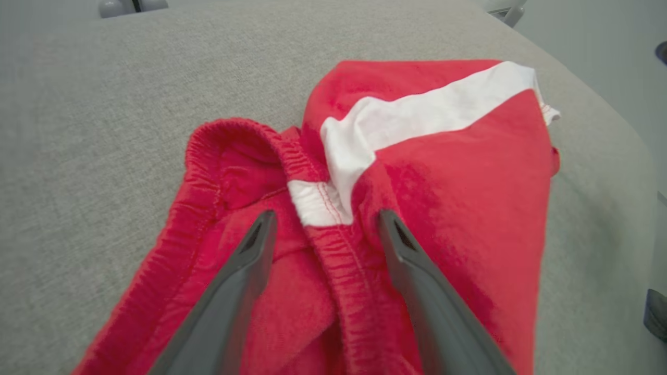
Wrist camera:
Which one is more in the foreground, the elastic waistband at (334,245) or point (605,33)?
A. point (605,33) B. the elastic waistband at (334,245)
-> B
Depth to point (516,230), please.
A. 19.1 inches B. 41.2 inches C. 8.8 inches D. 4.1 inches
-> D
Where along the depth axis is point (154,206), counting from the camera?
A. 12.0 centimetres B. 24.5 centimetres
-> A
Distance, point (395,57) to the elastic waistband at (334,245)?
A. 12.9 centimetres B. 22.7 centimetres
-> B
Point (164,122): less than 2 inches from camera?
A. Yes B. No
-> B
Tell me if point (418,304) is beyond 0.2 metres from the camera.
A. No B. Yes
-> A
